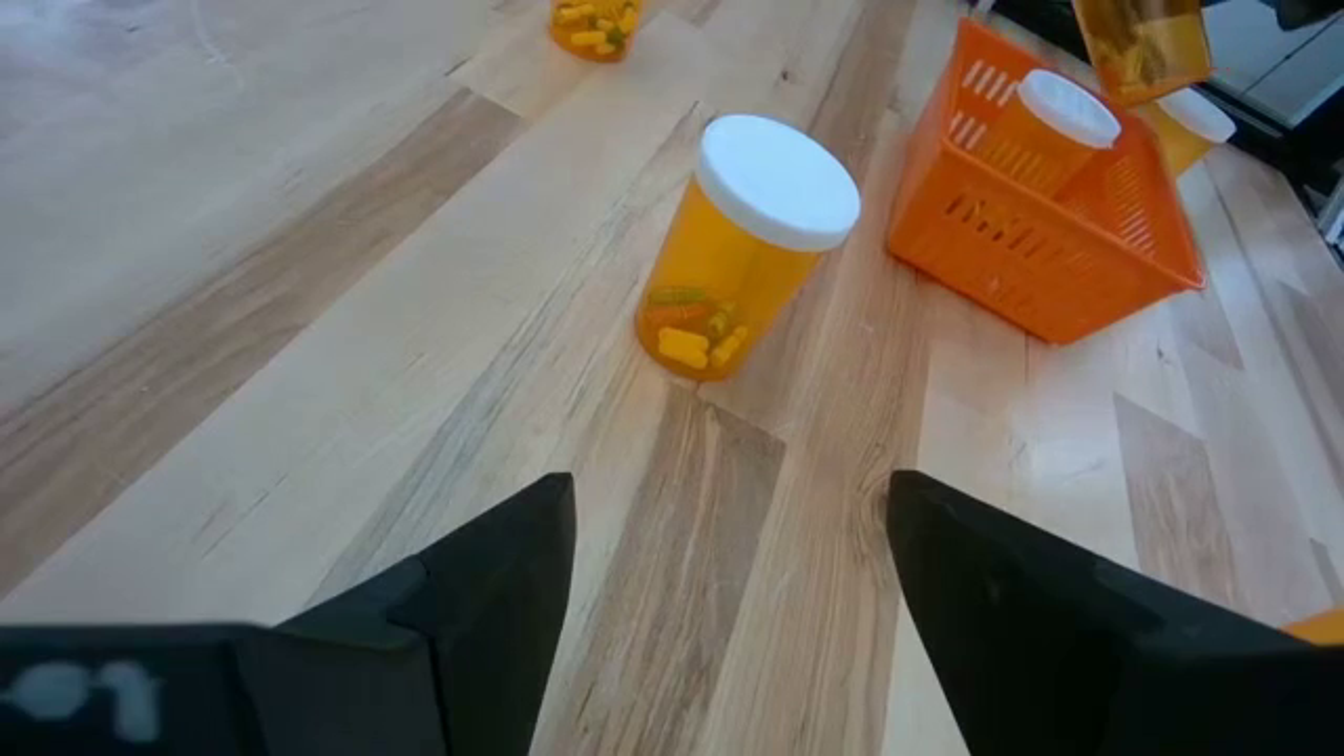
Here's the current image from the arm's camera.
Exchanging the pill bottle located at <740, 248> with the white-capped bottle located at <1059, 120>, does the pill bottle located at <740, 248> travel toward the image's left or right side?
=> Right.
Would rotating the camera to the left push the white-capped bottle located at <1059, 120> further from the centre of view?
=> Yes.
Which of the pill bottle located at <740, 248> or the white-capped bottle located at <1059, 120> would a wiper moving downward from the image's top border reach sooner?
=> The white-capped bottle.
